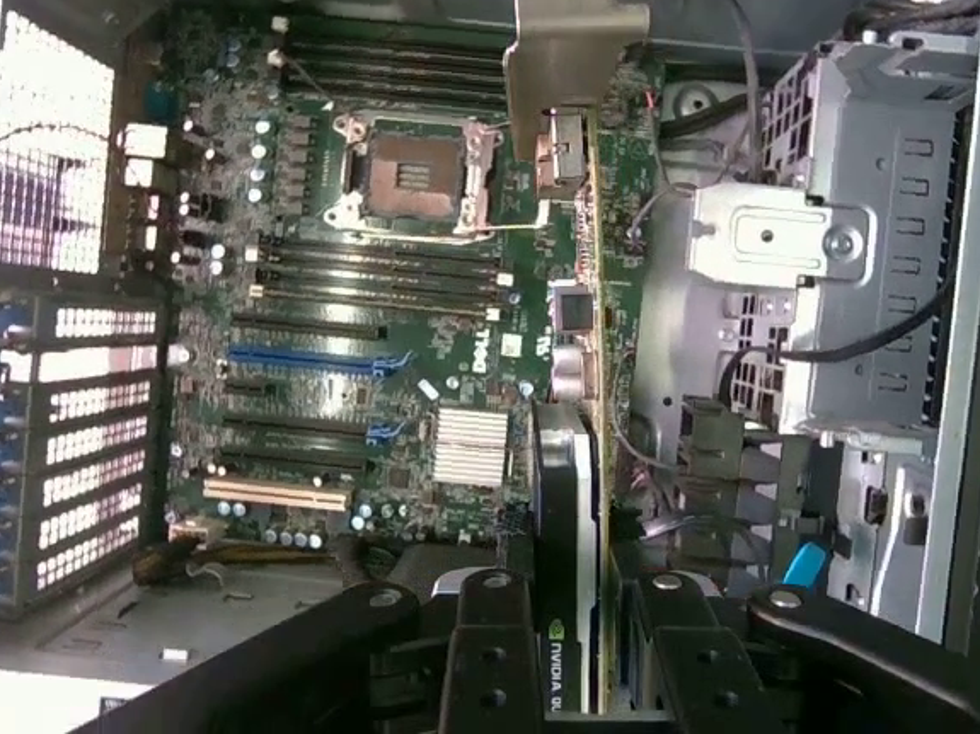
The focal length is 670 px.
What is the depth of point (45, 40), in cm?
31.7
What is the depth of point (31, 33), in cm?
30.7
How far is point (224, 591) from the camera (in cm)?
35.7
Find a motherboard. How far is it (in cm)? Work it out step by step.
Position in the image: (391, 283)
Edge pixels: (173, 277), (639, 298)
Apparent size = sqrt((639 - 173)^2 + (298 - 277)^2) = 466 px
Actual size: about 28.5 cm
Depth = focal length * actual size / apparent size = 670 * 28.5 / 466 = 41.0 cm
